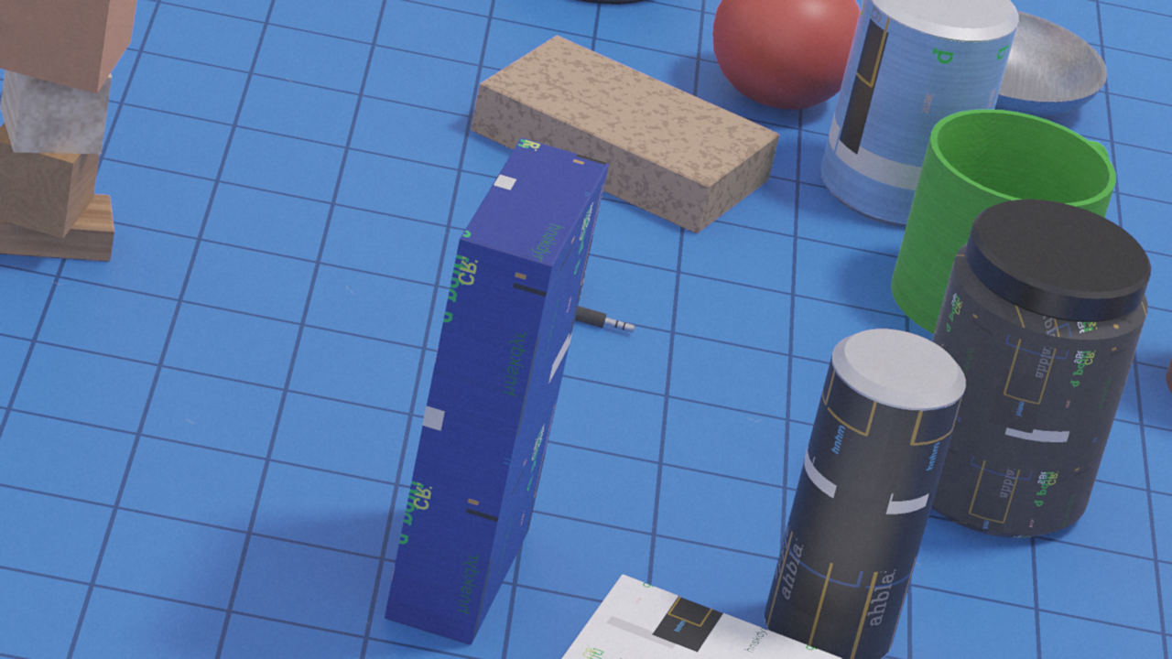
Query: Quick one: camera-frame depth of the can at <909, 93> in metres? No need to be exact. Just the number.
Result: 1.8
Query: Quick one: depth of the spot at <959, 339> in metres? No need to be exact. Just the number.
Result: 1.6
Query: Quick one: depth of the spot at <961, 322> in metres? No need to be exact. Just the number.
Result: 1.6
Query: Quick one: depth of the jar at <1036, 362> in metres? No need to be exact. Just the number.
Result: 1.6
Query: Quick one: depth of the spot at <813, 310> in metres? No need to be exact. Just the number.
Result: 1.8
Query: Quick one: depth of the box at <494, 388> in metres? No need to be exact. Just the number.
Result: 1.4
